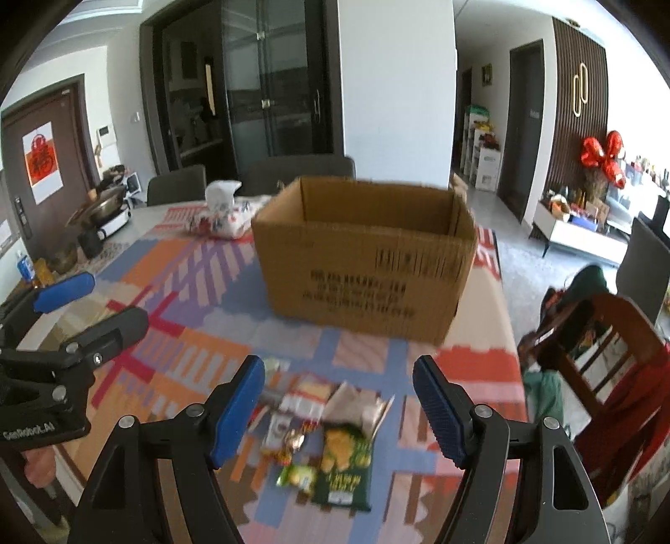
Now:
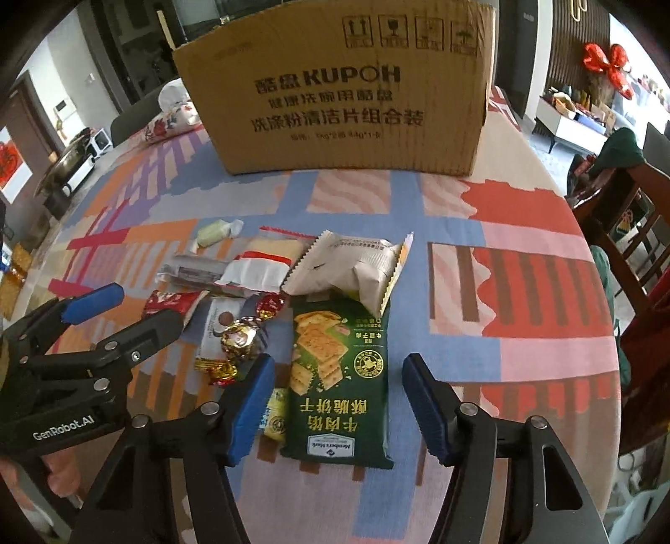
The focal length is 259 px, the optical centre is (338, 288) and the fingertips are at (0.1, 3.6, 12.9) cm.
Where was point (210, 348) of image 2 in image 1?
[272, 443]
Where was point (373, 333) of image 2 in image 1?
[366, 445]
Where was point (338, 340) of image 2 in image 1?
[348, 447]
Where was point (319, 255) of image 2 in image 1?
[340, 400]
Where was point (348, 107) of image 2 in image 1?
[369, 301]
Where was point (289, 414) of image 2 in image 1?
[318, 481]
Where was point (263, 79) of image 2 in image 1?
[317, 271]
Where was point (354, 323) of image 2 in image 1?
[357, 439]
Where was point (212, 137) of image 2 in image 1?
[266, 282]
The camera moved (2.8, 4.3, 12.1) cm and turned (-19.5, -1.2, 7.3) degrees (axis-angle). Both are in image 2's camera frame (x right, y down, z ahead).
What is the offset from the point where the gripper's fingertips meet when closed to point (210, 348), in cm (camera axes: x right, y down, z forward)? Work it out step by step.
In image 1: (272, 443)
Lens distortion: large, but it mostly cancels out here
With the camera's turn undone = (272, 443) rotated by (19.5, 1.2, -7.3) degrees = (298, 346)
Parallax in x = 298 - 210 = 88 px
Pixels from centre = 298 - 338 = -40 px
Depth = (focal length * move right - pixels from centre * move ahead) / parallax = (259 * 2.8 - (-40) * 12.1) / 88 = (725.2 - (-484)) / 88 = 1209.2 / 88 = 13.7 cm
Right of the camera ~ -7.5 cm
Down from the camera ~ 3.6 cm
Offset = (right, down, depth) - fingertips = (-7.5, 3.6, 13.7) - (0.1, 3.6, 12.9) = (-7.6, 0.0, 0.8) cm
If I closed now, would that point be between the fingertips? no
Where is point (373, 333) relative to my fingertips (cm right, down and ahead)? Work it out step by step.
In image 1: (366, 445)
Lens distortion: too large to triangulate
Depth ~ 12.5 cm
Right of the camera = (x - centre x) * depth / focal length = (373 - 338) * 12.5 / 259 = 1.7 cm
Down from the camera = (y - centre y) * depth / focal length = (333 - 288) * 12.5 / 259 = 2.2 cm
Offset = (right, down, depth) - fingertips = (1.7, 2.2, 12.5) - (0.1, 3.6, 12.9) = (1.6, -1.4, -0.4) cm
If I closed now, would that point be between the fingertips? maybe
